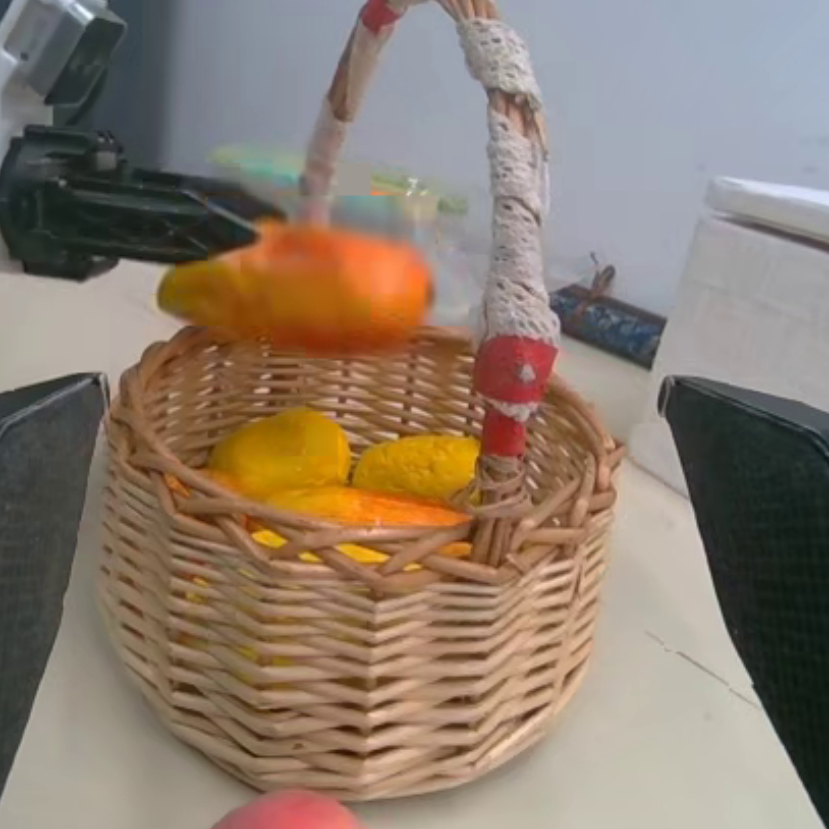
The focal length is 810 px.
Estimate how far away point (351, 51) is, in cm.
31.1
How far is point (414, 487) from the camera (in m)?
0.352
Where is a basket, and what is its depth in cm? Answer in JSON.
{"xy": [318, 669], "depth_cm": 23.4}
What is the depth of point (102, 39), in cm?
30.7
